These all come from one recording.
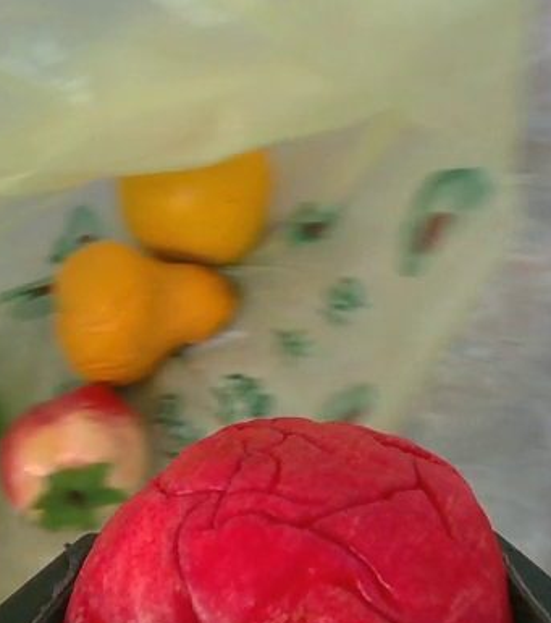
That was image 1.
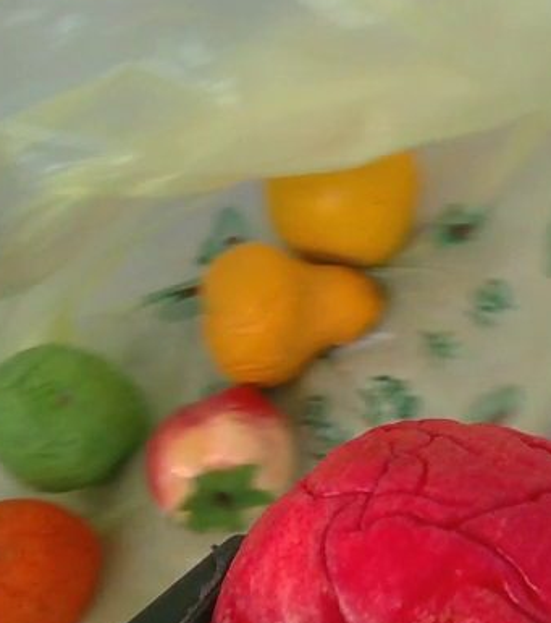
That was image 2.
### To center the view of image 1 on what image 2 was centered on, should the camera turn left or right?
Left

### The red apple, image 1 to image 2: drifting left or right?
Right

